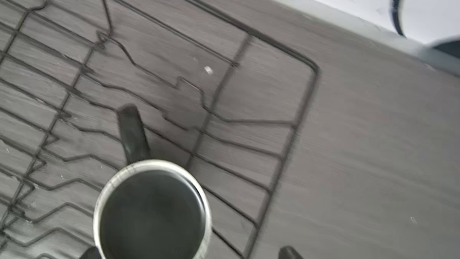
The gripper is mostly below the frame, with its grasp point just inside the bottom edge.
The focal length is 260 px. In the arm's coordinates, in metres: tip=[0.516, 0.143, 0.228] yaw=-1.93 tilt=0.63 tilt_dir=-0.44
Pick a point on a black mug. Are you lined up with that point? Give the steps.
Black mug: pixel (153, 212)
Going straight down, the gripper lands at: (188, 209)
Offset right in the image ~ -0.024 m
Offset up in the image ~ -0.002 m
Image right, in the arm's axes = (cos(yaw), sin(yaw)) = (cos(-1.93), sin(-1.93)) = (-0.352, -0.936)
Image up, in the arm's axes = (-sin(yaw), cos(yaw)) = (0.936, -0.352)
Move = offset right * image right + offset up * image up = -0.024 * (-0.352, -0.936) + (-0.002) * (0.936, -0.352) = (0.007, 0.023) m
Goal = tip + move = (0.516, 0.143) + (0.007, 0.023) = (0.523, 0.166) m
Distance to move = sqrt(0.007**2 + 0.023**2) = 0.024 m
Lined up (within 0.02 m)? 0.024 >= 0.02, so no
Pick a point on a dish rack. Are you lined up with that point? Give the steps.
Dish rack: pixel (4, 30)
Going straight down, the gripper lands at: (188, 209)
Offset right in the image ~ -0.211 m
Offset up in the image ~ 0.166 m
Image right, in the arm's axes = (cos(yaw), sin(yaw)) = (cos(-1.93), sin(-1.93)) = (-0.352, -0.936)
Image up, in the arm's axes = (-sin(yaw), cos(yaw)) = (0.936, -0.352)
Move = offset right * image right + offset up * image up = -0.211 * (-0.352, -0.936) + 0.166 * (0.936, -0.352) = (0.230, 0.139) m
Goal = tip + move = (0.516, 0.143) + (0.230, 0.139) = (0.746, 0.282) m
Distance to move = sqrt(0.230**2 + 0.139**2) = 0.269 m
Lined up (within 0.02 m)? 0.269 >= 0.02, so no
